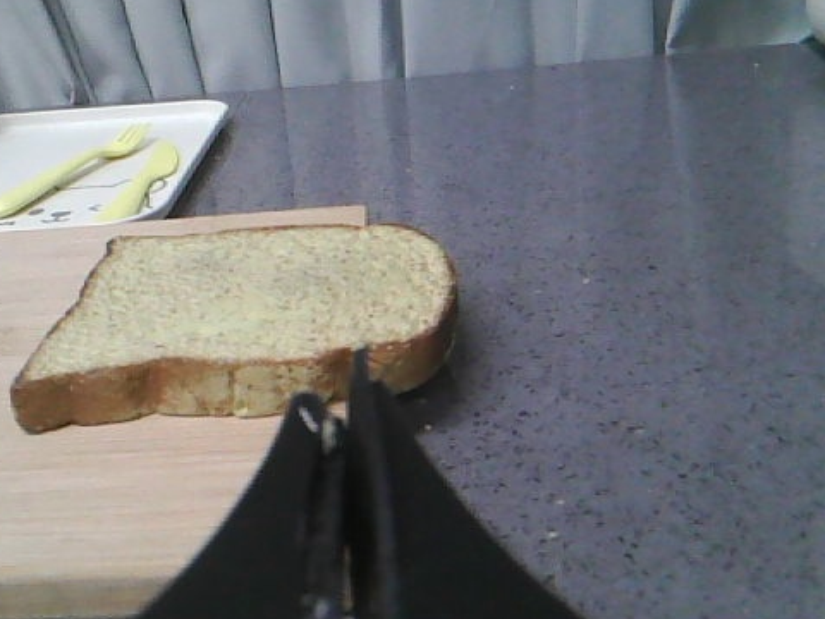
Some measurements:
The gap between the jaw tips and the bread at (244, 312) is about 18.0 cm.
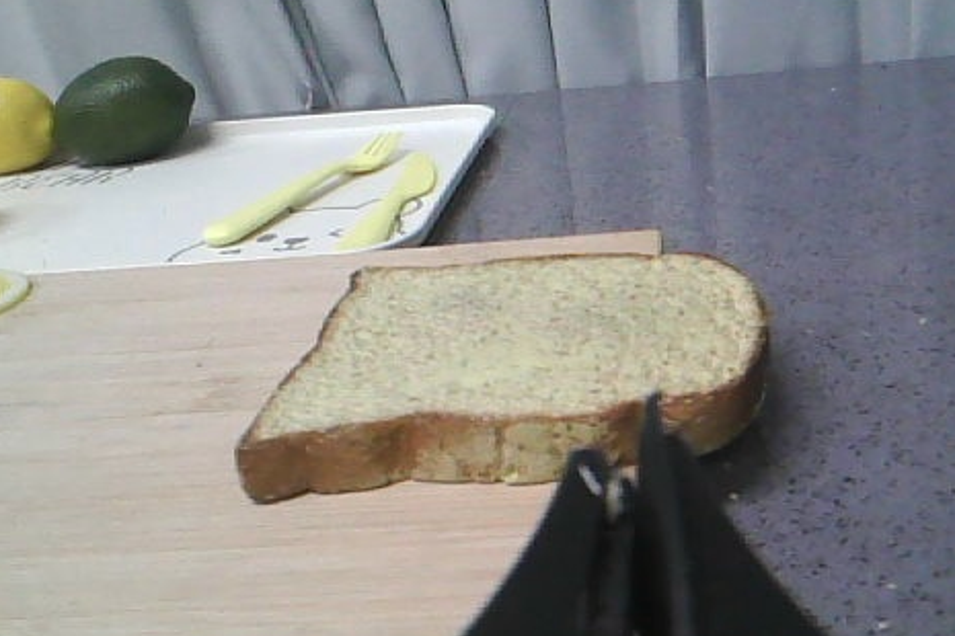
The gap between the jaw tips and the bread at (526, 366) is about 17.5 cm.
